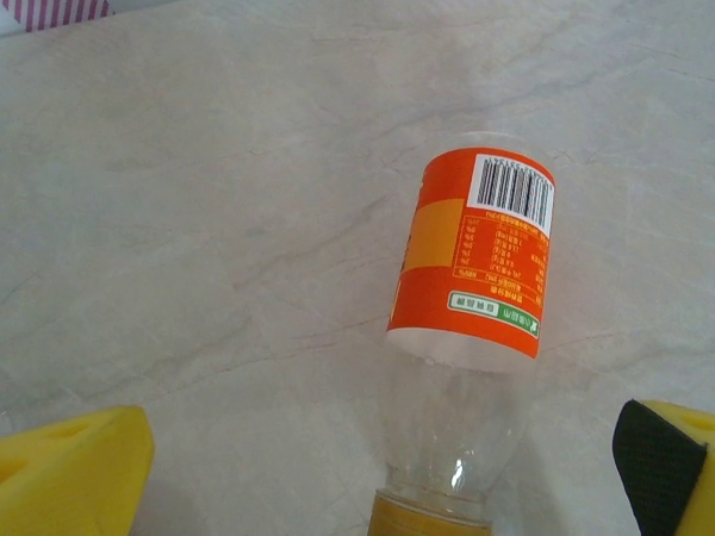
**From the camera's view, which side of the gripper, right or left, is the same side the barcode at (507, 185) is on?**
right

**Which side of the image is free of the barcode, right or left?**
left

